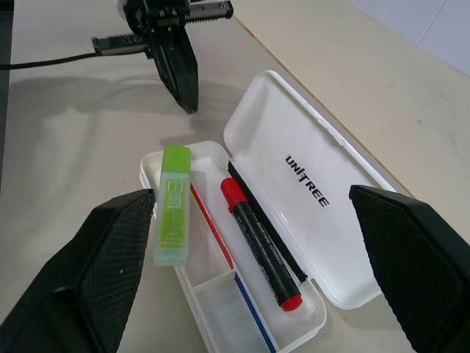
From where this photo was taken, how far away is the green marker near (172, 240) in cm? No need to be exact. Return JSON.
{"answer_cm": 20}
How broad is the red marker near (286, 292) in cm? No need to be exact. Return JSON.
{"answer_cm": 2}
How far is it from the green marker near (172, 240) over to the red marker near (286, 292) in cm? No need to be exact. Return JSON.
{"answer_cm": 9}
